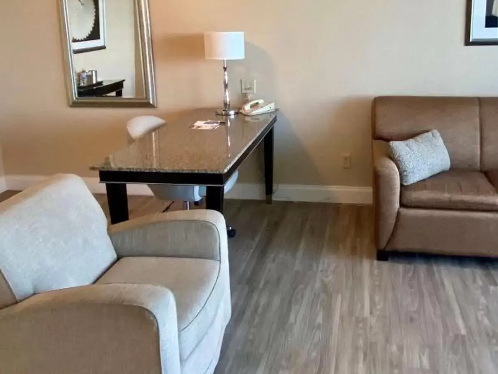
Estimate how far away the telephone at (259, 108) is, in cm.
378.3
